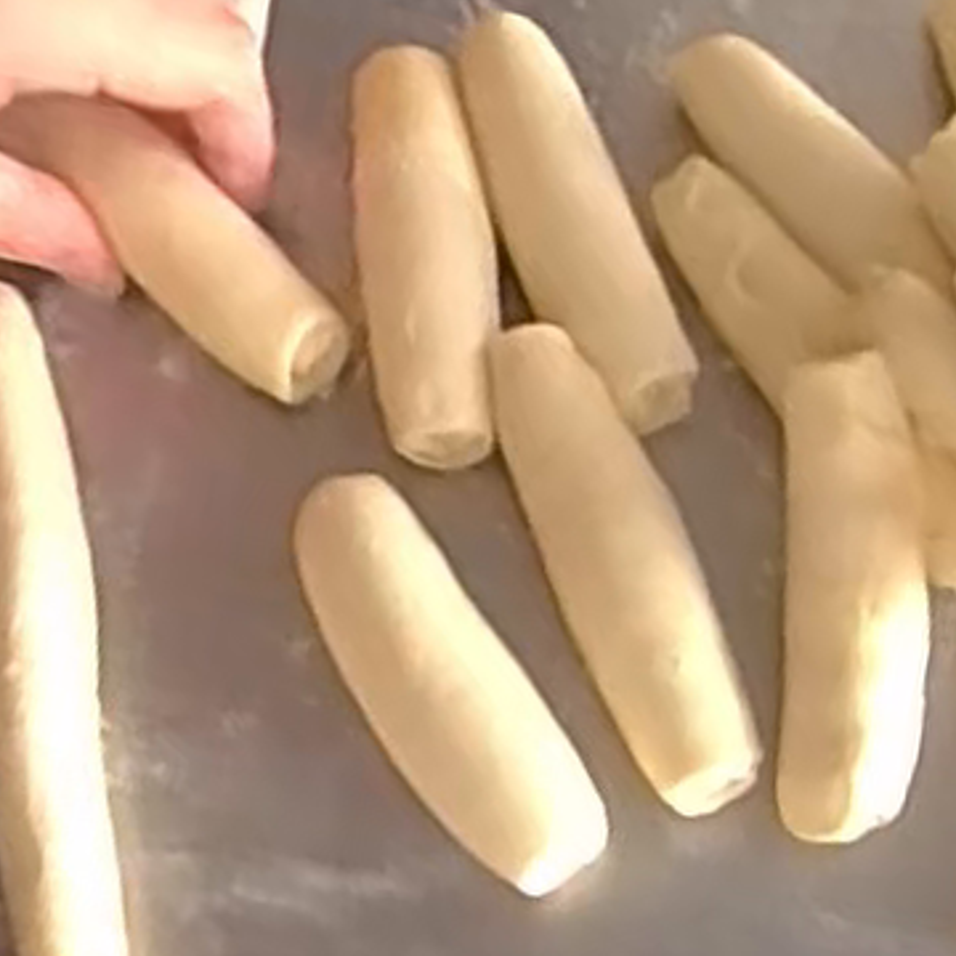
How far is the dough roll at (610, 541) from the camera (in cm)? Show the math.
Endpoints: (523, 324), (715, 812)
Actual span: about 11.4 cm
Span in pixels = sqrt((715 - 523)^2 + (812 - 324)^2) = 524 px
Focal length: about 1840 px
Depth = focal length * actual span / span in pixels = 1840 * 11.4 / 524 = 40.0 cm
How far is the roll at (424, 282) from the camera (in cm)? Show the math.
Endpoints: (406, 44), (446, 470)
Actual span: about 9.9 cm
Span in pixels = sqrt((446 - 406)^2 + (470 - 44)^2) = 428 px
Depth = focal length * actual span / span in pixels = 1840 * 9.9 / 428 = 42.6 cm
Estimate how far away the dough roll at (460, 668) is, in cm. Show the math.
Endpoints: (309, 491), (569, 882)
Actual span: about 9.9 cm
Span in pixels = sqrt((569 - 309)^2 + (882 - 491)^2) = 470 px
Depth = focal length * actual span / span in pixels = 1840 * 9.9 / 470 = 38.8 cm
